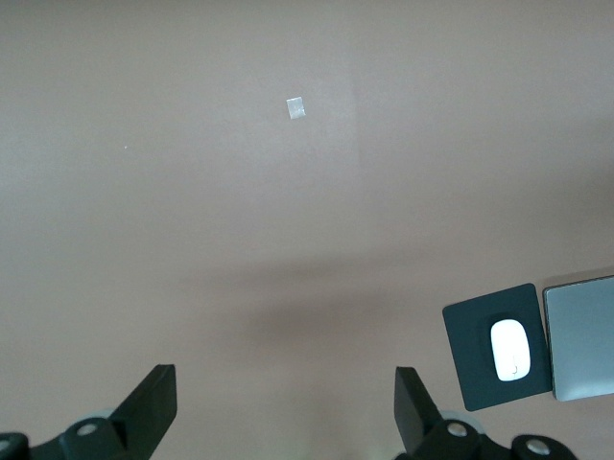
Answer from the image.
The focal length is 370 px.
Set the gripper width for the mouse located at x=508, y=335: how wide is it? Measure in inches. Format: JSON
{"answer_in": 2.2}
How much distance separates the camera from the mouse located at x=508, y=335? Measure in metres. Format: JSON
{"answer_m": 0.621}
